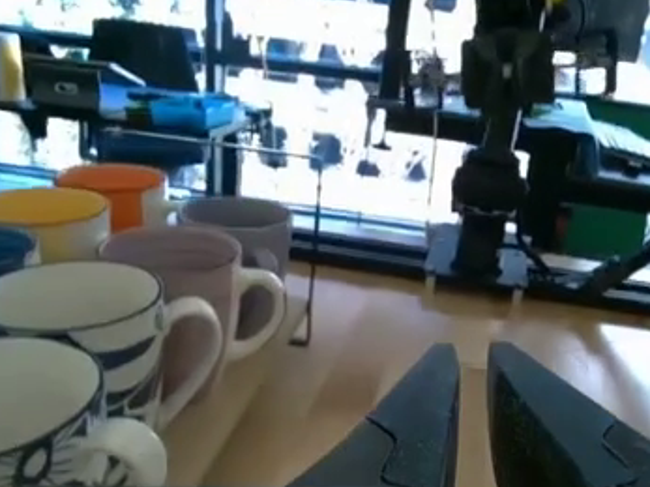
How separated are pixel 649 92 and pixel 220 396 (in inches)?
128.23

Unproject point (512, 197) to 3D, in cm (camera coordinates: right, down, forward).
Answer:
(21.8, -5.3, 68.3)

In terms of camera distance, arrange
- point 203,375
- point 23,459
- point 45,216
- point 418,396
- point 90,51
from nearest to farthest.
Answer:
point 418,396 → point 23,459 → point 203,375 → point 45,216 → point 90,51

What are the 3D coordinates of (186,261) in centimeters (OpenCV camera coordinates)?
(-9.4, 1.3, 44.1)

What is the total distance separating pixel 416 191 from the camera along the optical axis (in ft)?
11.178

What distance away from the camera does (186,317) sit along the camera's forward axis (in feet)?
1.108

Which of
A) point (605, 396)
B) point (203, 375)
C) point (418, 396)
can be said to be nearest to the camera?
point (418, 396)

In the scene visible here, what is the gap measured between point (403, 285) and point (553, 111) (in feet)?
2.361

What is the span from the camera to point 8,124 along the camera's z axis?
373.4cm

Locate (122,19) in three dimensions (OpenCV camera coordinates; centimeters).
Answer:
(-96.5, -108.8, 313.5)

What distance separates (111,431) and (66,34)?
3.535 m

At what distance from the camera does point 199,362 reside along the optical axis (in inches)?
13.93

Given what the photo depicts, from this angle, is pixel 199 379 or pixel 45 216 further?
pixel 45 216

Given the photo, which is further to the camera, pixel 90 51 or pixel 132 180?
pixel 90 51

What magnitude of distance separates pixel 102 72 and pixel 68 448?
2059 mm

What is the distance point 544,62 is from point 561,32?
0.054m

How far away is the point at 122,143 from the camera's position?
2803 millimetres

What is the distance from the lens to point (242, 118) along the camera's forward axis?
87.99 inches

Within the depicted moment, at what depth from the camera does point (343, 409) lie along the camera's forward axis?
493mm

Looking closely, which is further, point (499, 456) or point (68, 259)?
point (68, 259)

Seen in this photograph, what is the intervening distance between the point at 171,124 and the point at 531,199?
132.9 cm

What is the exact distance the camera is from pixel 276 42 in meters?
3.332

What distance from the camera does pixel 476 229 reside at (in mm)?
727
